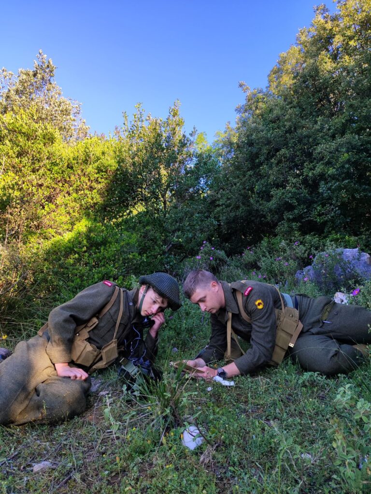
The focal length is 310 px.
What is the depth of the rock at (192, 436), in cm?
191.4
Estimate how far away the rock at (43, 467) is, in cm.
186.5
